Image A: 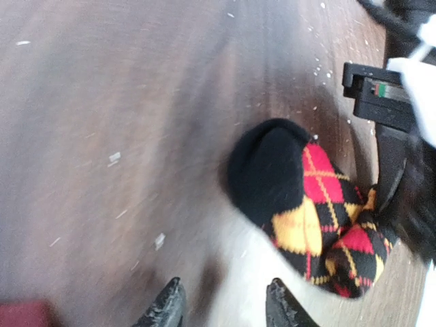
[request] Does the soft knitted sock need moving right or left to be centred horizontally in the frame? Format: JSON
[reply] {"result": "left"}
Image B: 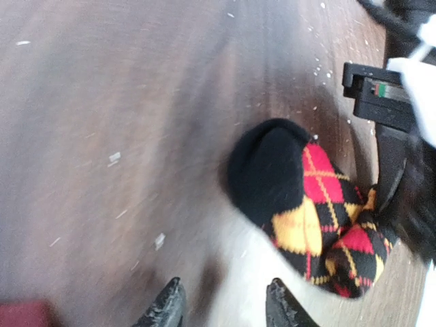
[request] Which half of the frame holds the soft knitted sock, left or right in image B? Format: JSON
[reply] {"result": "right"}
